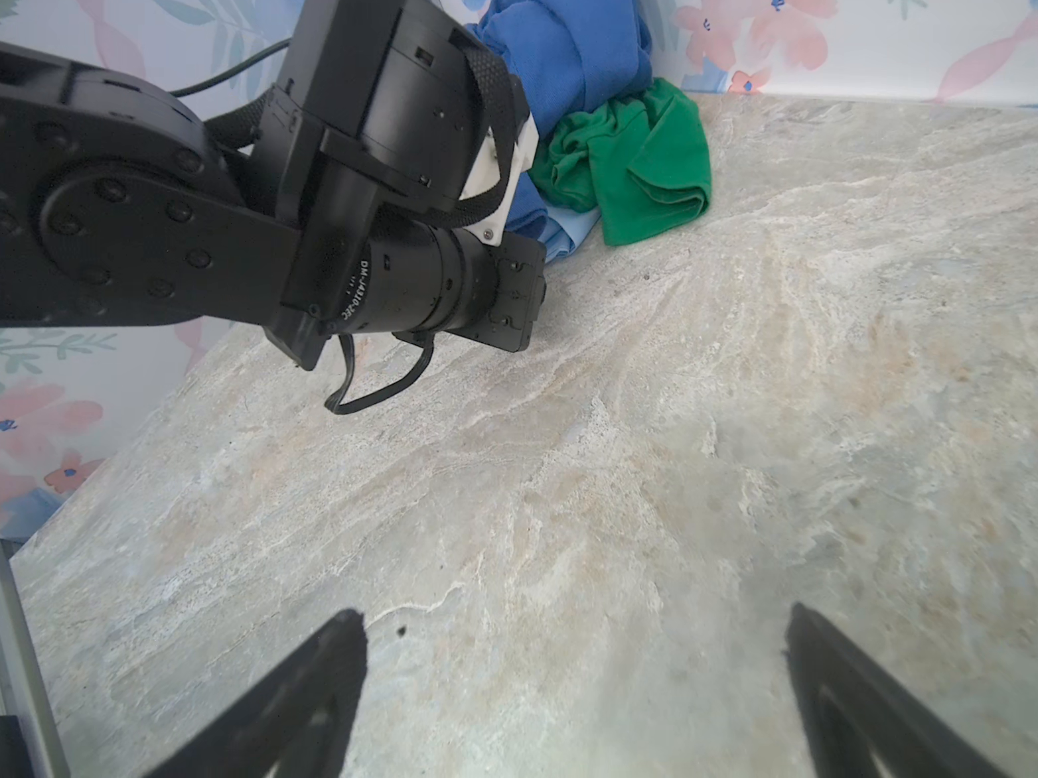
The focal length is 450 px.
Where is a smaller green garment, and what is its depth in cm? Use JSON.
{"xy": [621, 157], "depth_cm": 36.0}
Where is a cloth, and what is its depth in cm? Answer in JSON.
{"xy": [568, 33], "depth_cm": 37.1}
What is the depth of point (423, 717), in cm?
24.6
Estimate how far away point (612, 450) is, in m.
0.29
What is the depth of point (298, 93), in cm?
14.9
